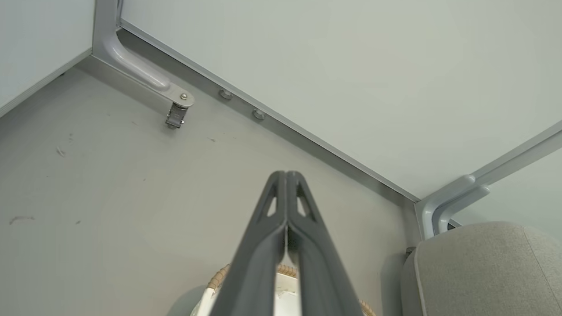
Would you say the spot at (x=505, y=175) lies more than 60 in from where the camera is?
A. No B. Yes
A. No
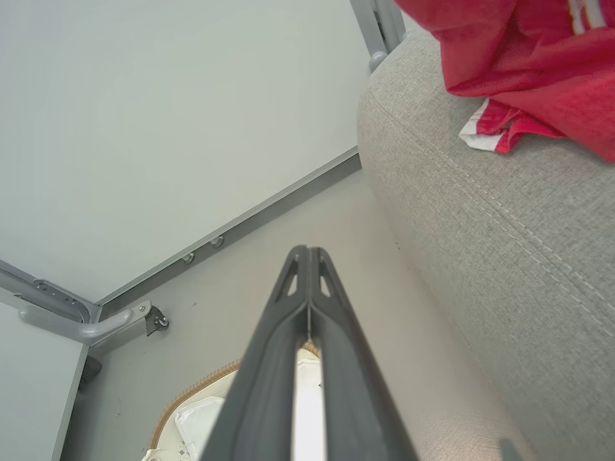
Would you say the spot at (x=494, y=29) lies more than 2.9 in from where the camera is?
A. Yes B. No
A. Yes
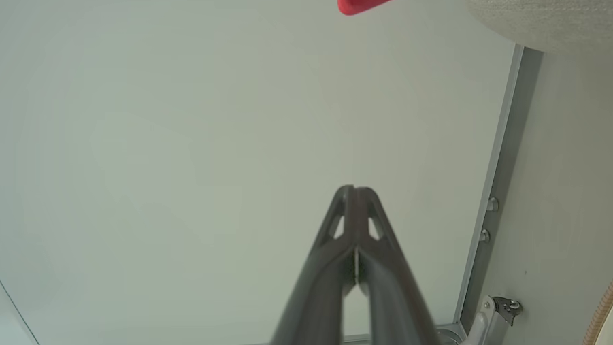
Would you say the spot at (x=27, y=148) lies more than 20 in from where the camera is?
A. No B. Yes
B. Yes
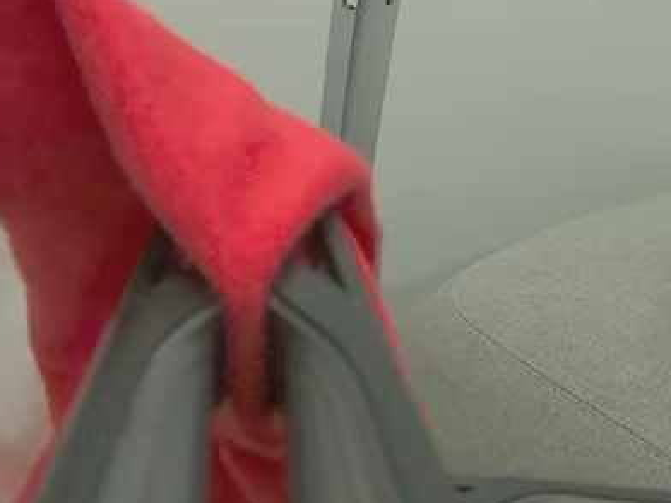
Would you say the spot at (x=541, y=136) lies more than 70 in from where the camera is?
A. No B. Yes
A. No
